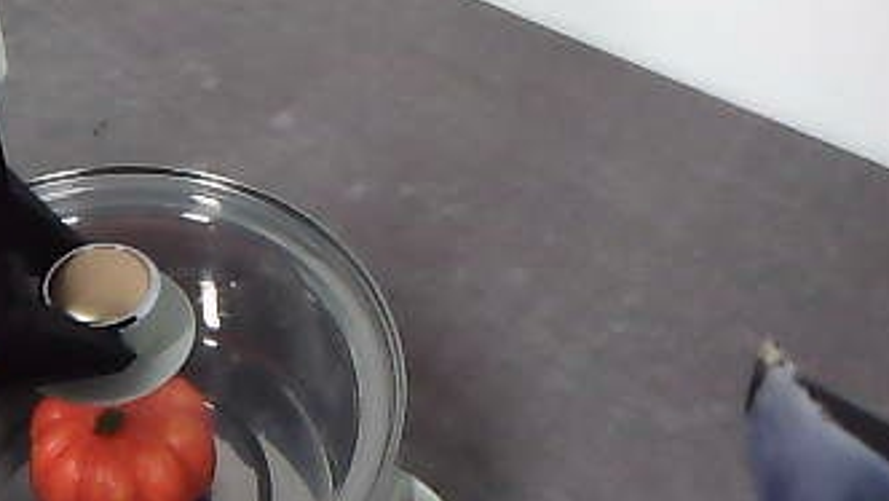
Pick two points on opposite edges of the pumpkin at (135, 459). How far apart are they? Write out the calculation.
True span ≈ 7.6 cm
Opposite edges: (30, 479), (212, 446)
Span in pixels = √((212 - 30)² + (479 - 446)²) = 185 px
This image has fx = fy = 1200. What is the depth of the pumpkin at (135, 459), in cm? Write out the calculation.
Depth = focal length × true span / span in pixels = 1200 × 7.6 / 185 = 49.3 cm
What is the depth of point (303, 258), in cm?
54.1
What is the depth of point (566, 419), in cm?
64.4
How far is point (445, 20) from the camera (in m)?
0.888
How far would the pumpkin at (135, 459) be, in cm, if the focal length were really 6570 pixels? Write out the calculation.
Depth = focal length × true span / span in pixels = 6570 × 7.6 / 185 = 269.9 cm
